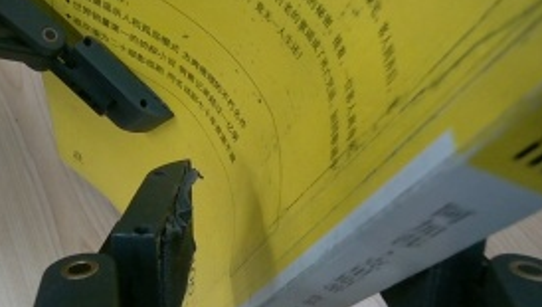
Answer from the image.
The point at column 165, row 226 is at a depth of 75mm.
The picture puts the point at column 125, row 298 at a depth of 70mm.
Measured from the camera, the farther of the point at column 525, row 284 and the point at column 54, row 185 is the point at column 54, row 185.
In this image, the depth of the point at column 117, row 18 is roughly 137mm.
From where the picture was taken, the point at column 177, row 133 is about 157mm away.
